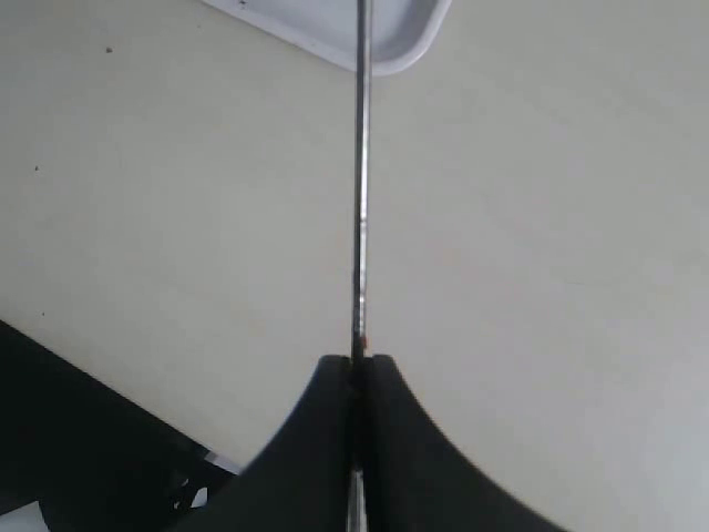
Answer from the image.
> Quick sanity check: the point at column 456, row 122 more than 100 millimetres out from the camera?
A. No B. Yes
B
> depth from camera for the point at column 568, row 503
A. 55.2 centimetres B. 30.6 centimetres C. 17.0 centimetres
B
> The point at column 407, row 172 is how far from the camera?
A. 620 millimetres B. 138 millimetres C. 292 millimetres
C
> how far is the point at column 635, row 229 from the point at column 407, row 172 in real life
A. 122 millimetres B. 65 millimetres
A
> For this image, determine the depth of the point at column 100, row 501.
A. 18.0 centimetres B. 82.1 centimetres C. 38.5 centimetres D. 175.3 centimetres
C
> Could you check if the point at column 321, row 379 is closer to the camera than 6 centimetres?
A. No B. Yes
A
